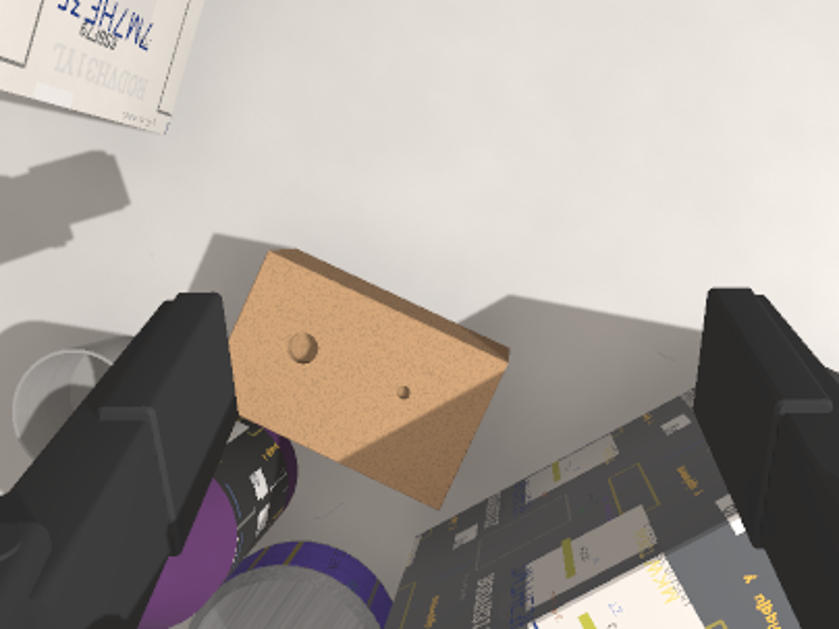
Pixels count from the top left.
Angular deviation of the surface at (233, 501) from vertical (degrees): 0
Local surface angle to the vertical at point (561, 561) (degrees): 0
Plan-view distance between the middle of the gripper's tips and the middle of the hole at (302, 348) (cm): 8
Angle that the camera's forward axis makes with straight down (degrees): 9
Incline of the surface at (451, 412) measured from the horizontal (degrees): 0
